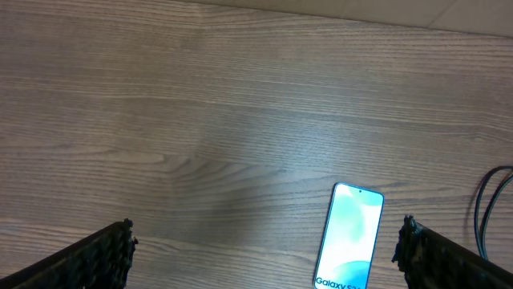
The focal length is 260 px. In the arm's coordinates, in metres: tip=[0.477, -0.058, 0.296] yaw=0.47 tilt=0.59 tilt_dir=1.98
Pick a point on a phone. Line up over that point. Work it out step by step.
Phone: at (346, 253)
Spot straight below the gripper: (248, 193)
Offset right in the image ~ 0.143 m
Offset up in the image ~ -0.085 m
Image right, in the arm's axes = (cos(yaw), sin(yaw)) = (cos(0.47), sin(0.47)) = (0.892, 0.453)
Image up, in the arm's axes = (-sin(yaw), cos(yaw)) = (-0.453, 0.892)
Move = offset right * image right + offset up * image up = 0.143 * (0.892, 0.453) + (-0.085) * (-0.453, 0.892) = (0.166, -0.011) m
Goal = tip + move = (0.477, -0.058) + (0.166, -0.011) = (0.643, -0.069) m
Length of the move = sqrt(0.166**2 + (-0.011)**2) = 0.166 m
Lined up already (within 0.02 m)? 0.166 >= 0.02, so no
